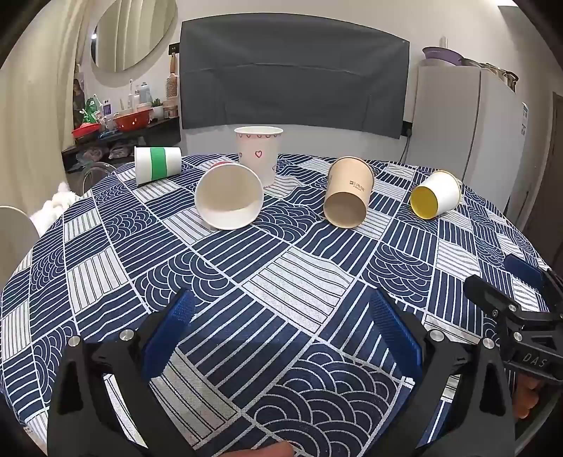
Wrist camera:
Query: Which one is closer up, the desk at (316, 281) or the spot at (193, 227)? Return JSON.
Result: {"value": "desk at (316, 281)"}
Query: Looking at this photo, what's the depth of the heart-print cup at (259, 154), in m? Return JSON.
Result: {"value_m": 0.296}
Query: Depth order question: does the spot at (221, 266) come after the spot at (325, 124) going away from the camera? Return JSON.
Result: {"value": false}
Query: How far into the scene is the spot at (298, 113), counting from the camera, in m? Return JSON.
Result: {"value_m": 0.920}
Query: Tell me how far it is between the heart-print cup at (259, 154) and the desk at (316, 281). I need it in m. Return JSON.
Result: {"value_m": 0.199}
